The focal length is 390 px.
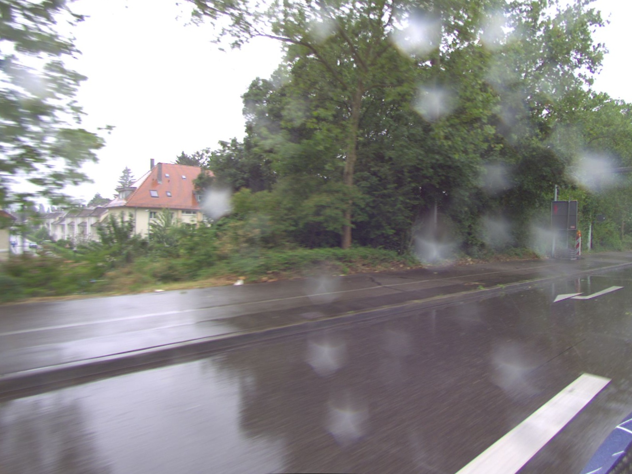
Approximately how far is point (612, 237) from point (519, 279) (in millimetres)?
28842

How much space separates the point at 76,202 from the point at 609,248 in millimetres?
38111

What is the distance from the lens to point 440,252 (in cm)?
1619

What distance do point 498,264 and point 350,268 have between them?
772 cm

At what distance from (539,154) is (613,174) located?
20.7 m

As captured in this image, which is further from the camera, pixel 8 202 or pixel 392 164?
pixel 392 164

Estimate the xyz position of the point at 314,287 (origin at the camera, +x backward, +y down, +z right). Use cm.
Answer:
(-930, 115, -3)

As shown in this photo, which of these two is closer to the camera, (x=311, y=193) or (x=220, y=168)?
(x=311, y=193)

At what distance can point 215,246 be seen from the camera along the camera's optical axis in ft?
34.2

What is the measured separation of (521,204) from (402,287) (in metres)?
14.4

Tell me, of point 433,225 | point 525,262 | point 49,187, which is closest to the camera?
point 49,187

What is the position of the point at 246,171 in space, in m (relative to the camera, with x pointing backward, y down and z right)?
(-21.83, -3.51, -3.87)

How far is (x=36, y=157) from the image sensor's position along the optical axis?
8.16 m

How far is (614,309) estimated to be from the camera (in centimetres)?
808

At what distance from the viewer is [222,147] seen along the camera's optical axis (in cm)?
2188

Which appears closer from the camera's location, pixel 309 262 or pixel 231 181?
pixel 309 262

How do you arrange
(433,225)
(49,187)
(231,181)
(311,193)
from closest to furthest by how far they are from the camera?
(49,187), (311,193), (433,225), (231,181)

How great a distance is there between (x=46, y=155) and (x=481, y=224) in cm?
1610

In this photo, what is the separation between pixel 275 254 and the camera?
35.0ft

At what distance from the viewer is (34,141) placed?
7681mm

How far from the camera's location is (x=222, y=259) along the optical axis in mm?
10515

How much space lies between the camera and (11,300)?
6717mm

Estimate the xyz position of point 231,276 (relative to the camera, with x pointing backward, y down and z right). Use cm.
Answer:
(-967, 93, -209)
